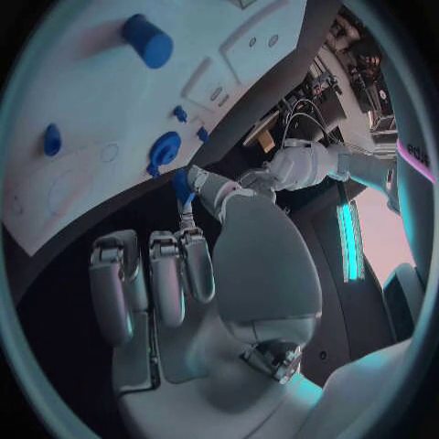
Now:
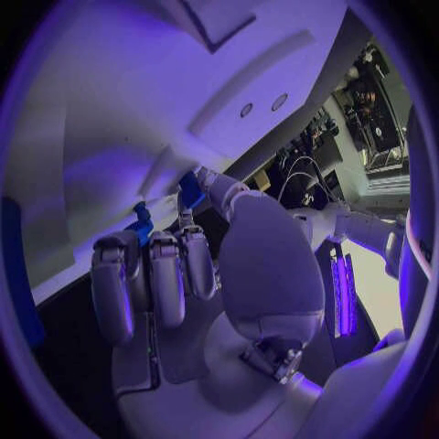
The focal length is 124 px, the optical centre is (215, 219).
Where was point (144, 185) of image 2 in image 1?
[186, 87]
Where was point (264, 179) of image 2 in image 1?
[268, 139]
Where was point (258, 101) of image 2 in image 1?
[258, 38]
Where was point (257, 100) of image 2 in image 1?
[258, 38]
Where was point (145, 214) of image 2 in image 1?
[182, 114]
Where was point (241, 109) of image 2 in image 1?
[249, 42]
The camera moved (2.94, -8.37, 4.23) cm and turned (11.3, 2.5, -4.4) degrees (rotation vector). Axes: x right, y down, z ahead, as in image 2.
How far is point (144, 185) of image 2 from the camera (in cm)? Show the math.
In image 1: (186, 87)
Lens distortion: too large to triangulate
Depth ≈ 9.6 cm
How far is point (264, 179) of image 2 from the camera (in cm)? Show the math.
In image 1: (268, 139)
Lens distortion: too large to triangulate
Depth ≈ 190.7 cm
